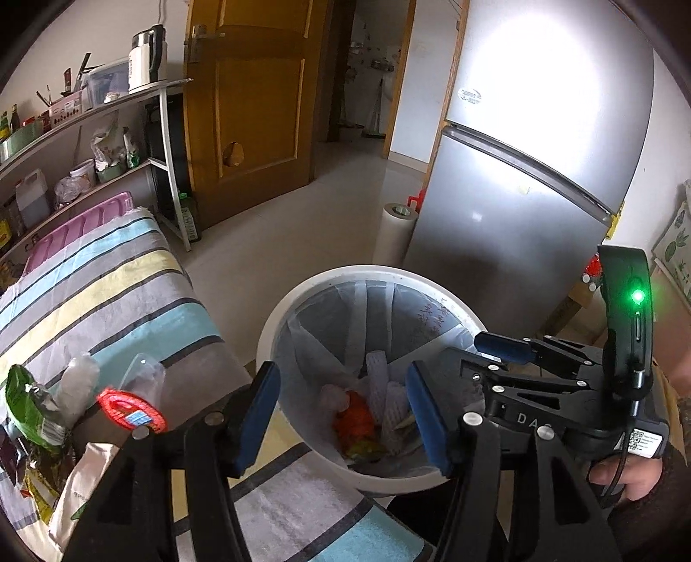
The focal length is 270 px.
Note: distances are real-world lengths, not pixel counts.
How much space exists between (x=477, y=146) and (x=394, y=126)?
6.581 feet

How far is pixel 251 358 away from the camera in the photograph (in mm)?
731

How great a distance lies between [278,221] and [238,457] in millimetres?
1275

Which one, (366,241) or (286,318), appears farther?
(366,241)

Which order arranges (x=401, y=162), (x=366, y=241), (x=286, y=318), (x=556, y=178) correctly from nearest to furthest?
(x=286, y=318)
(x=556, y=178)
(x=366, y=241)
(x=401, y=162)

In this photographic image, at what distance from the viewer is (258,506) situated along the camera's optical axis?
10.6 centimetres

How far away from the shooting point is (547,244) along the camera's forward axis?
48.4 centimetres

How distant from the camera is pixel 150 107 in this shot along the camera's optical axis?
739 mm

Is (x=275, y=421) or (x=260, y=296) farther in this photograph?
(x=260, y=296)

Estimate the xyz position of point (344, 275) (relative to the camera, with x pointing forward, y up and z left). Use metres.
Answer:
(0.299, 0.024, -0.003)

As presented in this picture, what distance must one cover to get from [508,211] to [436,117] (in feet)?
6.19

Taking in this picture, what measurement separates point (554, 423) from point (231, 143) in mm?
1320

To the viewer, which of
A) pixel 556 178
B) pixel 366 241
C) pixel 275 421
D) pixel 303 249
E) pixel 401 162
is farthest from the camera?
pixel 401 162

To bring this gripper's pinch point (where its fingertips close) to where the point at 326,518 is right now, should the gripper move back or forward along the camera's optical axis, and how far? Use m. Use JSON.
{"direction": "back", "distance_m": 0.024}

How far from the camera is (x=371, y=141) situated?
283.7 centimetres

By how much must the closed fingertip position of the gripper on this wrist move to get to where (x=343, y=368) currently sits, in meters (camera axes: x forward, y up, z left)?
(0.262, -0.074, -0.004)

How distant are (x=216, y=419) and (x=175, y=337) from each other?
0.436 ft

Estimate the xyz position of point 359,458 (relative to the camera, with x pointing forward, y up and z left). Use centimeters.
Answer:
(26.8, -18.7, -2.0)

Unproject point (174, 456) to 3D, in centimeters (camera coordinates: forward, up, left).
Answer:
(6.0, -5.0, 5.3)

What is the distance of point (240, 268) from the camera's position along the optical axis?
3.224 feet

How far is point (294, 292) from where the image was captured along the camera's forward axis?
0.877ft

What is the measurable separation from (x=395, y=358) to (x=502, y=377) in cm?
25.7

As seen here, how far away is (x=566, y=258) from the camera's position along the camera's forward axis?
46.3 centimetres

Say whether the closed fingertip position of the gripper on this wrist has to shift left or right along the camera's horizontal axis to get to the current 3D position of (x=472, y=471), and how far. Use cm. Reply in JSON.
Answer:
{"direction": "right", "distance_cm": 3.3}

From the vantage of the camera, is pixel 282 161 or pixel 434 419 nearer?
pixel 434 419

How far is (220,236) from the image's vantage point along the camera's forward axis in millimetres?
1108

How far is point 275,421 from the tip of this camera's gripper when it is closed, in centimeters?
6.0
